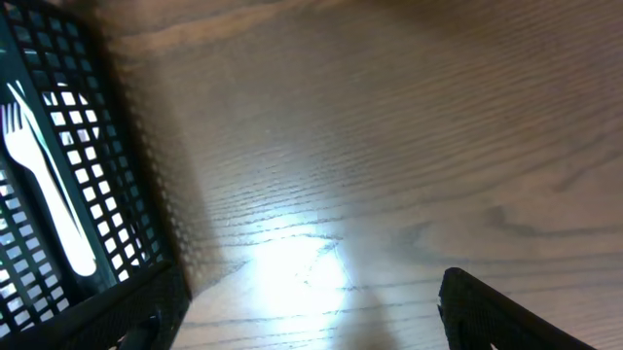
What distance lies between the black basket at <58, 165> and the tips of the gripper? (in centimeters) Approx. 16.6 centimetres
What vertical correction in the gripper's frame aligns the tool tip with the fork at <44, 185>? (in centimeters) 4.9 centimetres down
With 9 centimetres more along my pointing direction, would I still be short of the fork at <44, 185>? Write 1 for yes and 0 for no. 1
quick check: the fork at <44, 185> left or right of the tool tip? Left
